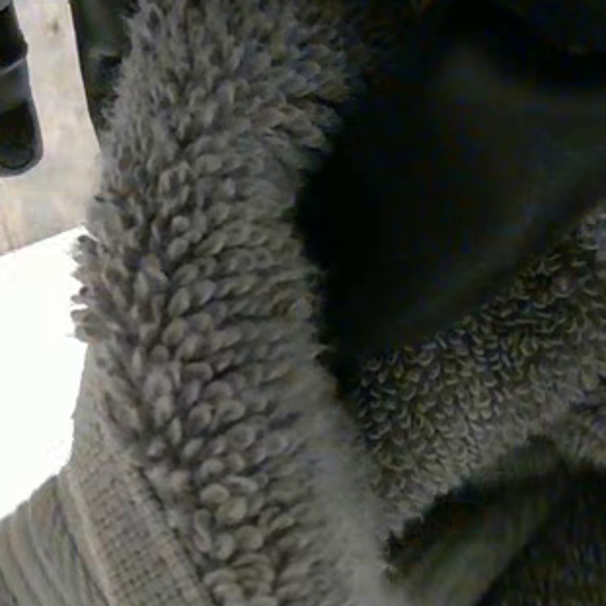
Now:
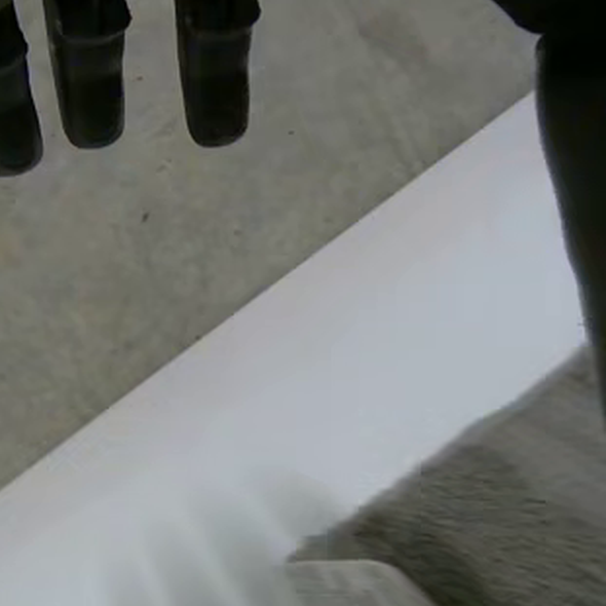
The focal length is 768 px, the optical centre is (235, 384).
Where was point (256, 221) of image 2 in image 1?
out of view
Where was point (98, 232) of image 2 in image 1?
out of view
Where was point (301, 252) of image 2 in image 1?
out of view
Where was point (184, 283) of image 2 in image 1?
out of view
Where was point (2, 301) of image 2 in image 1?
out of view
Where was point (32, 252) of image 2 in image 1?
out of view
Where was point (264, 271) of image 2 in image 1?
out of view
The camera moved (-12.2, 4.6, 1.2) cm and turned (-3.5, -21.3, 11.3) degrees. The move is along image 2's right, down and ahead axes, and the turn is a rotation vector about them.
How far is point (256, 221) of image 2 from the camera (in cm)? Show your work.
In image 1: out of view, so can't triangulate
Estimated depth ≈ 58.8 cm
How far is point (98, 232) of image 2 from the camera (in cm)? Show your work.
In image 1: out of view, so can't triangulate
Estimated depth ≈ 55.6 cm
